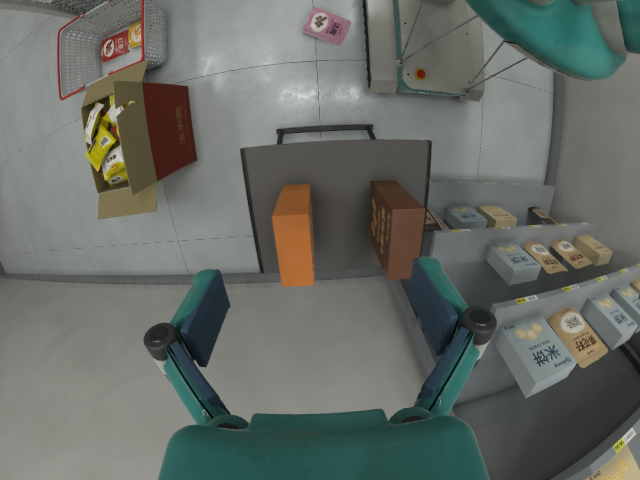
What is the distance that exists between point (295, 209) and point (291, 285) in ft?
0.428

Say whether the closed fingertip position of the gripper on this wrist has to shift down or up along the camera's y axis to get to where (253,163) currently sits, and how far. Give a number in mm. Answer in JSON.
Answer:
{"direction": "up", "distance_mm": 177}

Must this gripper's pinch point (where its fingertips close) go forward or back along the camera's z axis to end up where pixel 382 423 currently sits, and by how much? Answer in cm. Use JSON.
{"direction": "back", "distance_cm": 8.5}

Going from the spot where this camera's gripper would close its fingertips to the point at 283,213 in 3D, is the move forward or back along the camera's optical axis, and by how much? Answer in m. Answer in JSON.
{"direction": "forward", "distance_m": 0.266}

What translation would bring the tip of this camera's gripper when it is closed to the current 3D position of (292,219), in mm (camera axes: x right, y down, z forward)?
(-39, -52, 261)

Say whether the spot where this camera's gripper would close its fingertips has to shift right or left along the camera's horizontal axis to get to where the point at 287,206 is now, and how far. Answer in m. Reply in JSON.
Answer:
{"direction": "left", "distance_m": 0.051}

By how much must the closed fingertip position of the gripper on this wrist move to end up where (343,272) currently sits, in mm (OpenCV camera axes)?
(123, 146, 1249)

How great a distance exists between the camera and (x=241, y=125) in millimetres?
1077

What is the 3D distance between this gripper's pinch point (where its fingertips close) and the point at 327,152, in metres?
0.428

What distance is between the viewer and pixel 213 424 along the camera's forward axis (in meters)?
0.057

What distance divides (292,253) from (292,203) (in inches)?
3.27

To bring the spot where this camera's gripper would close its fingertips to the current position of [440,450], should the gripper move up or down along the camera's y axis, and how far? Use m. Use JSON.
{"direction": "down", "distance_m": 0.020}

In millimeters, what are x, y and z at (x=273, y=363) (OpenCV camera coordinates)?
(-169, 448, 898)

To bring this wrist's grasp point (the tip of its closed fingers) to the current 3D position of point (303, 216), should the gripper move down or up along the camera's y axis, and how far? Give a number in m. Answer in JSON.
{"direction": "up", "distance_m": 0.056}

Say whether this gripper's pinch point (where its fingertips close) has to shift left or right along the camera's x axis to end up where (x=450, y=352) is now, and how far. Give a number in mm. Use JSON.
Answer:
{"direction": "right", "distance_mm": 44}

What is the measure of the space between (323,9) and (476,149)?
0.971 m

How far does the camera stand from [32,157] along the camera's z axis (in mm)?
1004

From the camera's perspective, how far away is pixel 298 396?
77.1 centimetres

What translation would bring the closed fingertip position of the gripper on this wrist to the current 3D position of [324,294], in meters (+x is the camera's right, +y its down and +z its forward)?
(0.022, 0.234, 1.113)

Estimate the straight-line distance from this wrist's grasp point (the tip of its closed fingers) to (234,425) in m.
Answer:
0.085
